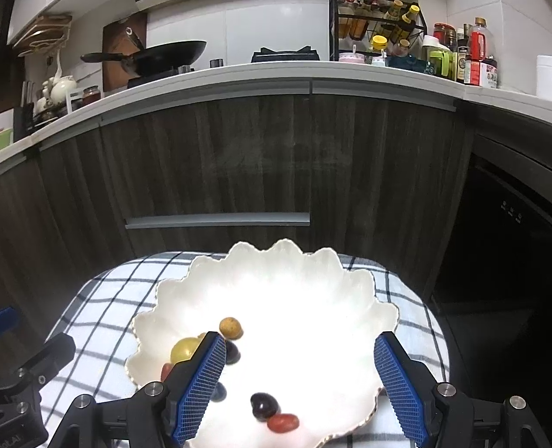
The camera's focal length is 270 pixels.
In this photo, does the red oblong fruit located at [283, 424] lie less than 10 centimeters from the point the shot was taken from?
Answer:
nope
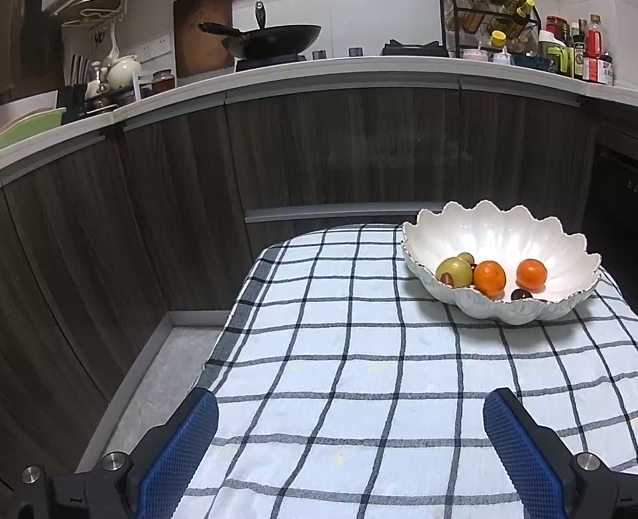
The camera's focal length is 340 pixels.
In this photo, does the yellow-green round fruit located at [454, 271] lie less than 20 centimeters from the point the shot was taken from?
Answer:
nope
